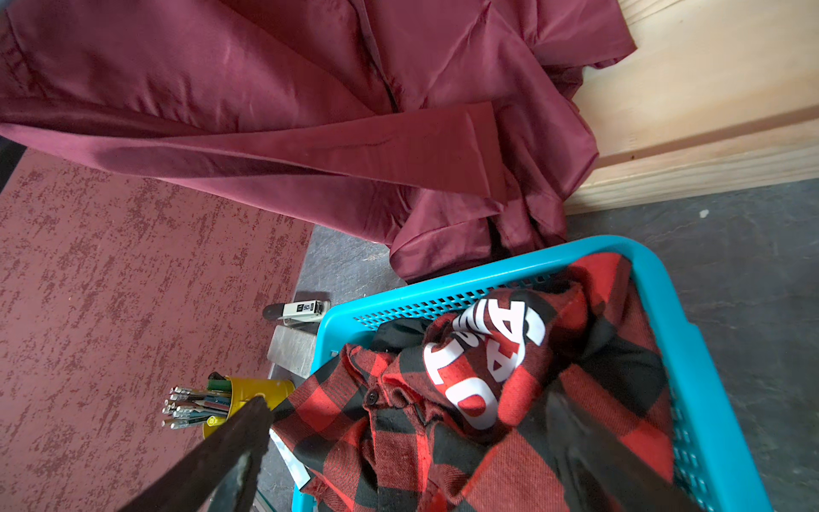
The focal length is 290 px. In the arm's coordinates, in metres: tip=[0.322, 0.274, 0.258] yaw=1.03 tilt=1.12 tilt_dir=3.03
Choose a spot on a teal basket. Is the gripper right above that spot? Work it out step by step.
Teal basket: at (715, 472)
Spot straight below the gripper: (516, 416)
Gap right in the picture ≈ 0.071 m
Gap up in the picture ≈ -0.021 m
Picture right, in the arm's axes = (cos(yaw), sin(yaw)) = (cos(1.03), sin(1.03)) = (0.515, 0.857)
Picture up, in the arm's axes = (-sin(yaw), cos(yaw)) = (-0.857, 0.515)
Move = gap right × picture right + gap up × picture up = 0.071 × (0.515, 0.857) + (-0.021) × (-0.857, 0.515) = (0.055, 0.050) m
New position = tip + move = (0.322, 0.274) + (0.055, 0.050) = (0.377, 0.324) m
Distance to move = √(0.055² + 0.050²) = 0.074 m
Lined up (within 0.02 m)? 0.074 ≥ 0.02, so no
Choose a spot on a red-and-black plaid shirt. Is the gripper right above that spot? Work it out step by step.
Red-and-black plaid shirt: at (410, 431)
Spot straight below the gripper: (516, 416)
Gap right in the picture ≈ -0.120 m
Gap up in the picture ≈ -0.010 m
Picture right, in the arm's axes = (cos(yaw), sin(yaw)) = (cos(1.03), sin(1.03)) = (0.515, 0.857)
Picture up, in the arm's axes = (-sin(yaw), cos(yaw)) = (-0.857, 0.515)
Move = gap right × picture right + gap up × picture up = -0.120 × (0.515, 0.857) + (-0.010) × (-0.857, 0.515) = (-0.053, -0.108) m
New position = tip + move = (0.322, 0.274) + (-0.053, -0.108) = (0.269, 0.166) m
Distance to move = √((-0.053)² + (-0.108)²) = 0.120 m
Lined up (within 0.02 m)? 0.120 ≥ 0.02, so no
